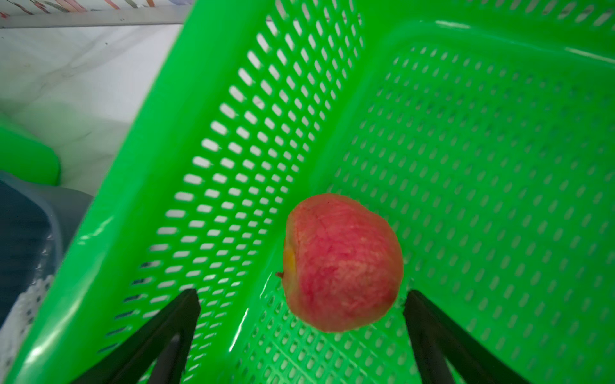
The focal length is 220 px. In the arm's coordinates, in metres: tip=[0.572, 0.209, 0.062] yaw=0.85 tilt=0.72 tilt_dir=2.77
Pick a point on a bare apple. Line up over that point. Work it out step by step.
Bare apple: pixel (342, 262)
Going straight down, the gripper lands at: (302, 307)
Error right in the image ≈ 0.020 m
Error up in the image ≈ 0.021 m
Image right, in the arm's axes = (cos(yaw), sin(yaw)) = (cos(0.85), sin(0.85)) = (0.660, 0.751)
Image up, in the arm's axes = (-sin(yaw), cos(yaw)) = (-0.751, 0.660)
Move = error right * image right + error up * image up = 0.020 * (0.660, 0.751) + 0.021 * (-0.751, 0.660) = (-0.003, 0.029) m
Goal = tip + move = (0.572, 0.209) + (-0.003, 0.029) = (0.569, 0.238) m
Length of the move = sqrt((-0.003)^2 + 0.029^2) = 0.029 m
Lined up already (within 0.02 m)? 0.029 >= 0.02, so no
